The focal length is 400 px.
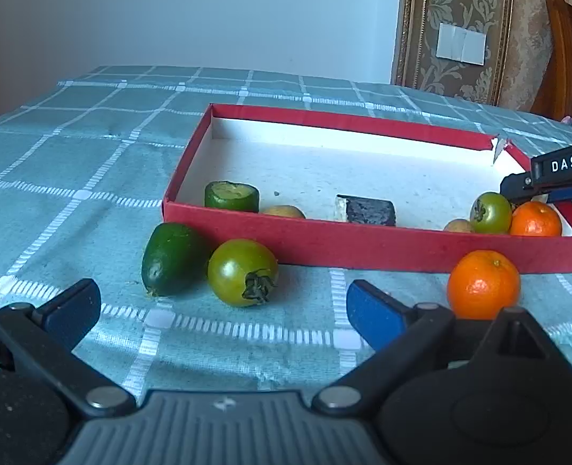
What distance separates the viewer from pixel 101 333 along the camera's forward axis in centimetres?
16.4

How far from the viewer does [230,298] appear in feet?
0.602

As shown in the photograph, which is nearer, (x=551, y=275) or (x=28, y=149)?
(x=551, y=275)

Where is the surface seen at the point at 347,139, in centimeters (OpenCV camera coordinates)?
(6.0, -8.8, 37.2)

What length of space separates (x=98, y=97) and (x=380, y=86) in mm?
479

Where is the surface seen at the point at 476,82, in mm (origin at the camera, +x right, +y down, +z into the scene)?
(544, -392, 955)

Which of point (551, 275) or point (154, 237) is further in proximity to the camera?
point (551, 275)

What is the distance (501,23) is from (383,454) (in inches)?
46.76

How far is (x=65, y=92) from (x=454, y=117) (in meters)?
0.588

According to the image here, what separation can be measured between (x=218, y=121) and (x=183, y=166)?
122 mm

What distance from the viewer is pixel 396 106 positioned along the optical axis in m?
0.542

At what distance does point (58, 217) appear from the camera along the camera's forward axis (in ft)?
0.763

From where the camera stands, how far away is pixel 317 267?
0.229 m

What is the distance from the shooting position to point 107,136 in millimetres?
350

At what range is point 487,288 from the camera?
7.27 inches

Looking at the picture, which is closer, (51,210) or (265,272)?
(265,272)

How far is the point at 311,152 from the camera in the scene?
0.357 meters

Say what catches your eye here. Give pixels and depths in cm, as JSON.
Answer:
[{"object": "red box", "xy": [369, 246], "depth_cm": 21.6}]
